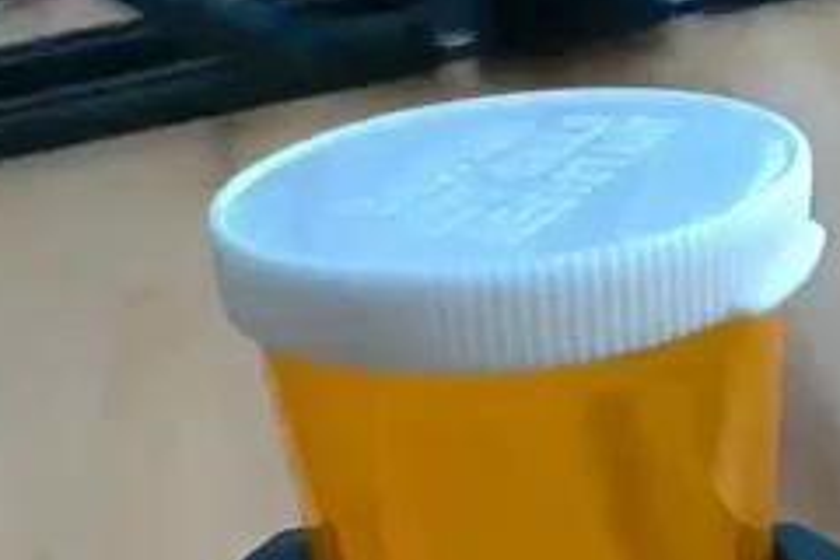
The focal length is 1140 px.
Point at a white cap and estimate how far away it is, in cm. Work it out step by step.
Location: (530, 232)
Endpoints: (219, 269), (809, 196)
Size in pixels = √((809 − 219)² + (269 − 196)²) = 594 px
Actual size ≈ 4.2 cm
Depth = focal length × actual size / size in pixels = 1140 × 4.2 / 594 = 8.1 cm
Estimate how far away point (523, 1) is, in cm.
52.5
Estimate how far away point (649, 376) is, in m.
0.077
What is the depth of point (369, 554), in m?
0.087
